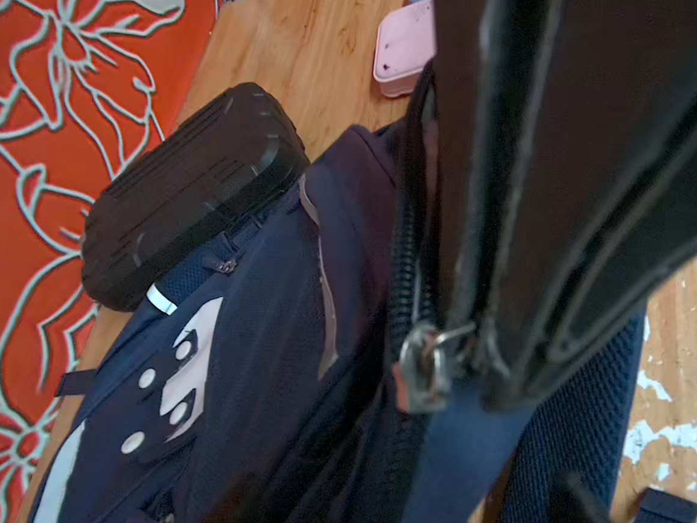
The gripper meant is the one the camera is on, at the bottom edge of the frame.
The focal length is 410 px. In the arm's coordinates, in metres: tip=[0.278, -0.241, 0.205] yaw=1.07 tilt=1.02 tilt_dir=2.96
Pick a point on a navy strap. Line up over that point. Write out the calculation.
Navy strap: pixel (666, 519)
Going straight down, the gripper lands at: (538, 488)
Error right in the image: about 0.062 m
Error up in the image: about -0.014 m
Image right, in the arm's axes = (cos(yaw), sin(yaw)) = (cos(1.07), sin(1.07)) = (0.480, 0.877)
Image up, in the arm's axes = (-sin(yaw), cos(yaw)) = (-0.877, 0.480)
Move = error right * image right + error up * image up = 0.062 * (0.480, 0.877) + (-0.014) * (-0.877, 0.480) = (0.042, 0.048) m
Goal = tip + move = (0.278, -0.241) + (0.042, 0.048) = (0.320, -0.193) m
Distance to move = sqrt(0.042^2 + 0.048^2) = 0.064 m
Lined up already (within 0.02 m)? 0.064 >= 0.02, so no
